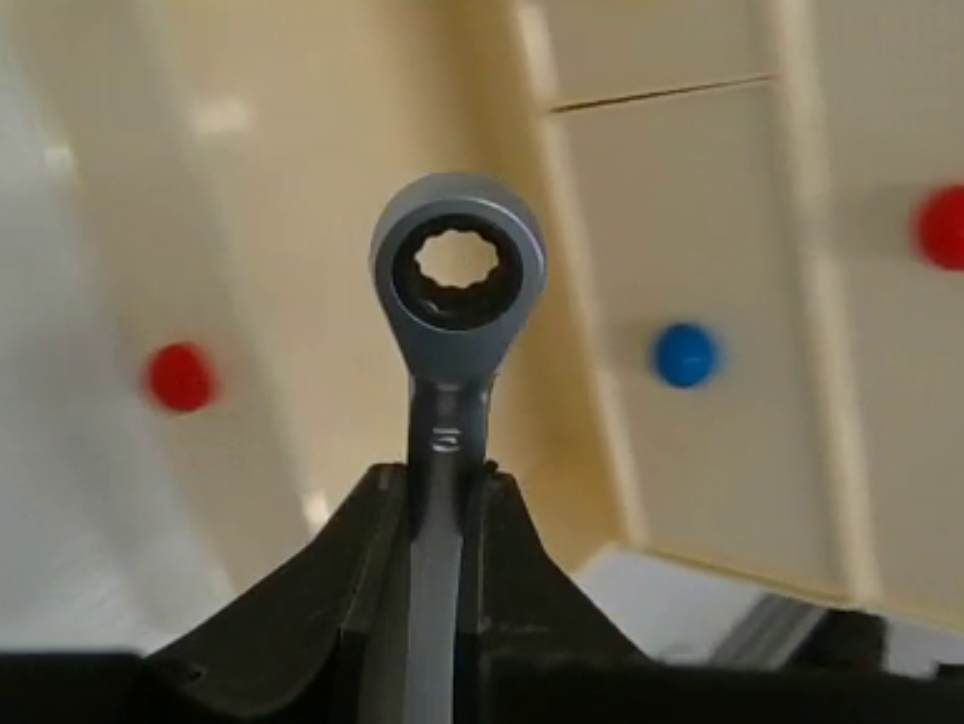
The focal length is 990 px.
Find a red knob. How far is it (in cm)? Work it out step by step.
Location: (181, 377)
Edges: (170, 343), (189, 411)
Size in the image = sqrt((189 - 170)^2 + (411 - 343)^2) = 71 px
Actual size ≈ 1.9 cm
Depth = focal length * actual size / size in the image = 990 * 1.9 / 71 = 26.5 cm
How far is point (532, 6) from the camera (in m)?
0.276
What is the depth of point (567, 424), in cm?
34.6
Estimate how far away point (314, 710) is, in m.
0.061
